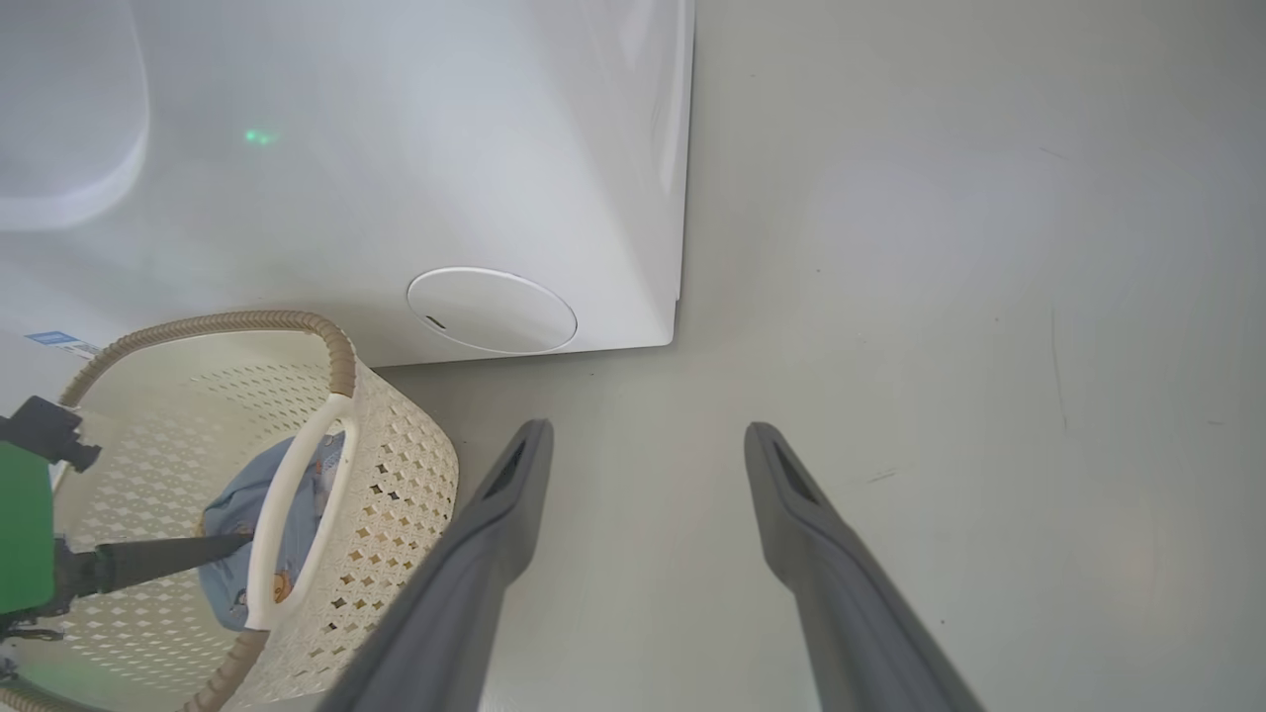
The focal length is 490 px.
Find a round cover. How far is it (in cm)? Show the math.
Location: (492, 311)
Opposite edges: (407, 294), (575, 328)
Size in the image = sqrt((575 - 407)^2 + (328 - 294)^2) = 171 px
Real size: about 11.0 cm
Depth = focal length * real size / size in the image = 490 * 11.0 / 171 = 31.5 cm
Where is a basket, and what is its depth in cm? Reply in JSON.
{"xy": [397, 464], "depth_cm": 28.4}
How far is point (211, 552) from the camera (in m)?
0.278
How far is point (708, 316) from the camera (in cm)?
36.8
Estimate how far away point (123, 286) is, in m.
0.314
